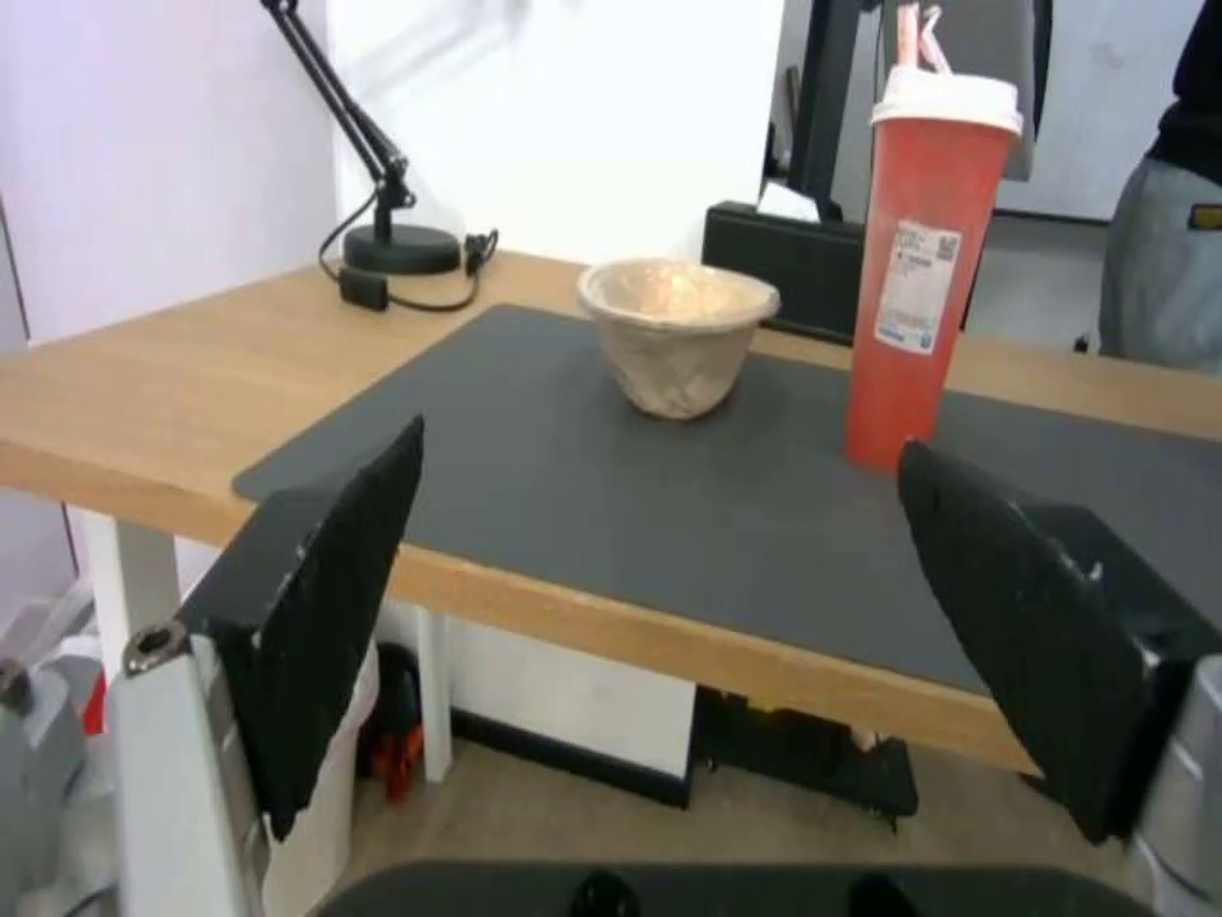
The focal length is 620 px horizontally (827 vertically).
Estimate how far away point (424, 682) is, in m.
1.132
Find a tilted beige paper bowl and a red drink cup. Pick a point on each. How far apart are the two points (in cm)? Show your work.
Tilted beige paper bowl: at (679, 333), depth ≈ 39.8 cm
Red drink cup: at (927, 269), depth ≈ 38.1 cm
Gap in the image plane ≈ 15.4 cm
Depth gap = 39.8 − 38.1 = 1.7 cm
Total distance = √(gap in the image plane² + depth gap²) = √(15.4² + 1.7²) = 15.5 cm
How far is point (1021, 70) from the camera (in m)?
1.561
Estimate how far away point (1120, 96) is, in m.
2.528
